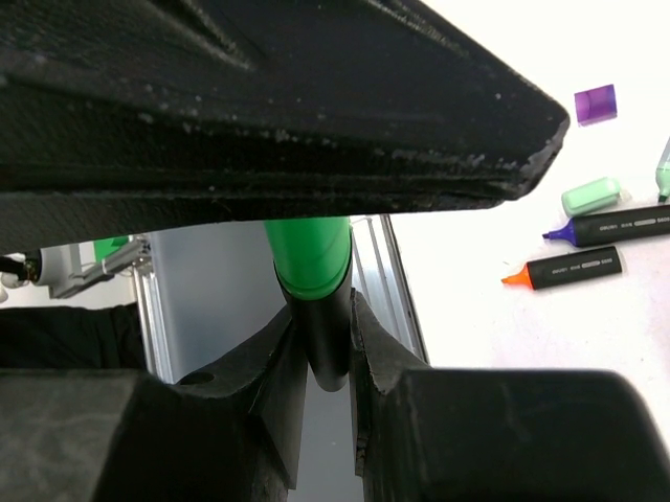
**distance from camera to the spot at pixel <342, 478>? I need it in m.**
around 0.533 metres

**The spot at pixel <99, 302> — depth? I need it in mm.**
around 1031 millimetres

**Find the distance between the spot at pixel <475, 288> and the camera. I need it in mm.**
around 429 millimetres

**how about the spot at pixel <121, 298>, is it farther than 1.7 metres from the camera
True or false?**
false

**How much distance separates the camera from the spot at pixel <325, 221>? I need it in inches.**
around 3.0 inches

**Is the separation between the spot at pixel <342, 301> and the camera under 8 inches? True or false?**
true

